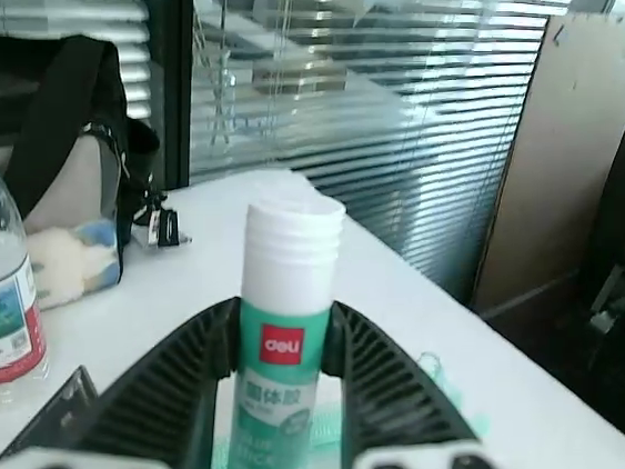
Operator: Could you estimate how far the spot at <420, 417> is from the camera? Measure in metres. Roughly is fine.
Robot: 0.09 m.
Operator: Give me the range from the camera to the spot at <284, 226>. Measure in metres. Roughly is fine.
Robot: 0.11 m.
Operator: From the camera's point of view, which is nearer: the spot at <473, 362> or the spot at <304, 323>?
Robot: The spot at <304, 323>.
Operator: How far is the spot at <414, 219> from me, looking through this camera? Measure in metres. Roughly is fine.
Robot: 1.03 m.
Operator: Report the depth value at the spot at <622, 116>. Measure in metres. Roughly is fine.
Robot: 1.10 m.
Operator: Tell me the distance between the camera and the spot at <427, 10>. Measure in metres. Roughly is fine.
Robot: 0.78 m.
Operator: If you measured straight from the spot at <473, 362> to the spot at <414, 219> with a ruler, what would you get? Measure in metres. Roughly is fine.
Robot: 0.56 m.
